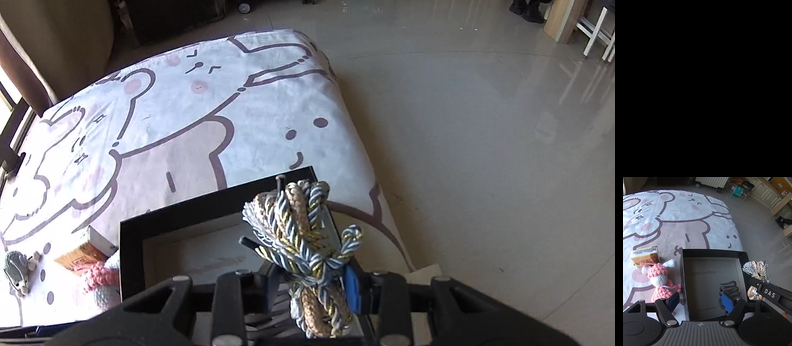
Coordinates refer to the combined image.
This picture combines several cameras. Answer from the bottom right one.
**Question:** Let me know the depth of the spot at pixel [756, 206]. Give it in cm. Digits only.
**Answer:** 126

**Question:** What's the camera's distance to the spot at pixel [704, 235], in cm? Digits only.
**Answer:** 35

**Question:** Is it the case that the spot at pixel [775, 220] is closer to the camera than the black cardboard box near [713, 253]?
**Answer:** No

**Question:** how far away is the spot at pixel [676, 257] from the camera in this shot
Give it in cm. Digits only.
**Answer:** 28

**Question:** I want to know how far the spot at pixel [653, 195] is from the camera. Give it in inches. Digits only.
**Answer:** 14

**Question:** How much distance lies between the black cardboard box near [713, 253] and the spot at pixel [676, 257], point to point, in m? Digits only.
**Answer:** 0.11

